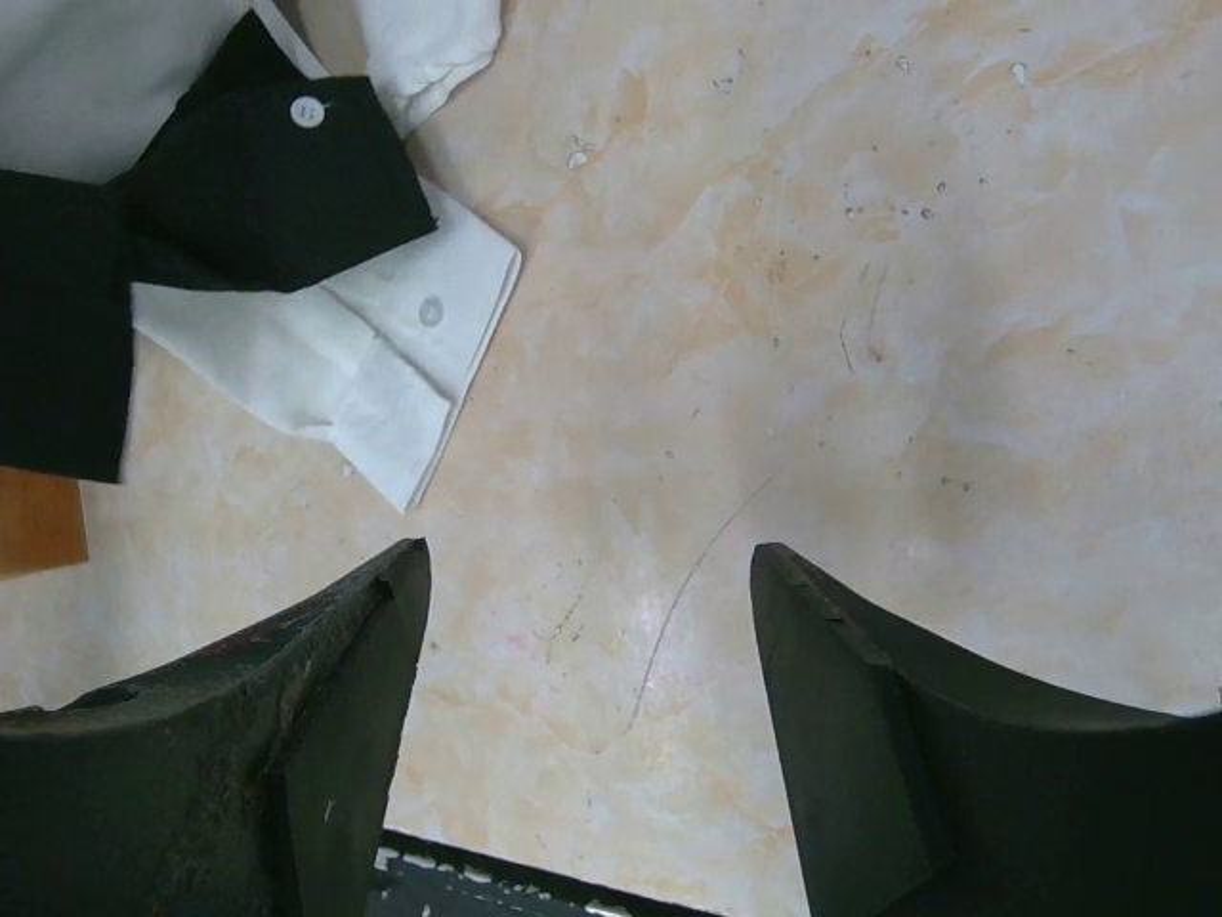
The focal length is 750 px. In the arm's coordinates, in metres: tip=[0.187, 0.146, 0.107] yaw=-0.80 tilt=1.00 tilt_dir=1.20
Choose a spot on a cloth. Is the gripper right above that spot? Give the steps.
Cloth: pixel (426, 46)
Going straight down, the gripper lands at: (773, 529)
Gap right in the picture ≈ -0.131 m
Gap up in the picture ≈ 0.180 m
Picture right, in the arm's axes = (cos(yaw), sin(yaw)) = (cos(-0.80), sin(-0.80)) = (0.697, -0.717)
Picture up, in the arm's axes = (-sin(yaw), cos(yaw)) = (0.717, 0.697)
Move = gap right * picture right + gap up * picture up = -0.131 * (0.697, -0.717) + 0.180 * (0.717, 0.697) = (0.038, 0.219) m
New position = tip + move = (0.187, 0.146) + (0.038, 0.219) = (0.225, 0.365) m
Length of the move = sqrt(0.038^2 + 0.219^2) = 0.222 m
Lined up (within 0.02 m)? 0.222 >= 0.02, so no
